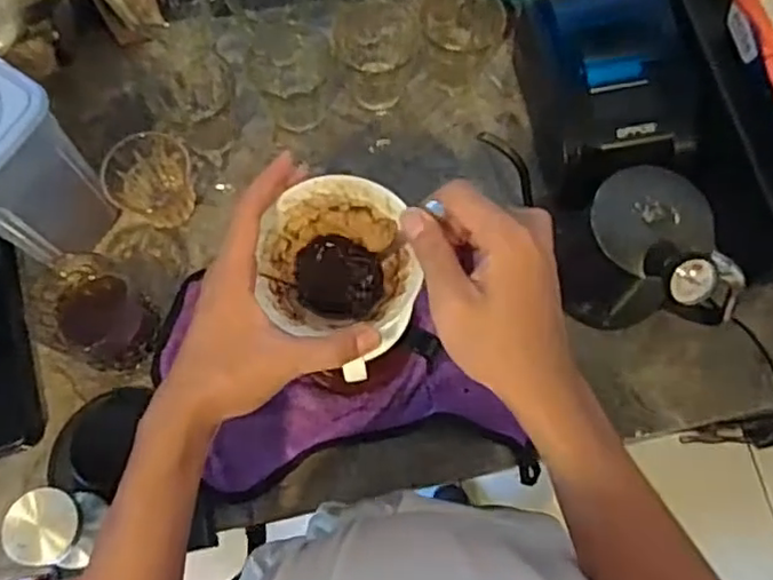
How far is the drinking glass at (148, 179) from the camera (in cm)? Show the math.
Edges: (99, 178), (196, 178)
Physical span ≈ 8.8 cm
Span in the image = 196 - 99 = 97 px
Focal length ≈ 720 px
Depth = focal length · physical span / span in the image = 720 · 8.8 / 97 = 65.3 cm
